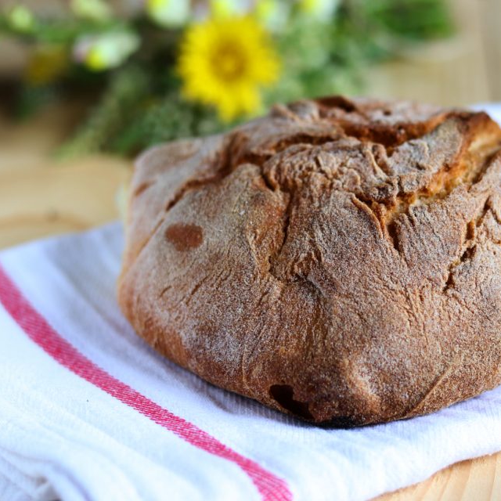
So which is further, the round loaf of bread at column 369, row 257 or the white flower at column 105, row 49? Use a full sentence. Comparing how far the round loaf of bread at column 369, row 257 and the white flower at column 105, row 49 are from the camera, the farther is the white flower.
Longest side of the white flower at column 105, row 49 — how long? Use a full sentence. The span of the white flower at column 105, row 49 along its longest direction is 42 millimetres.
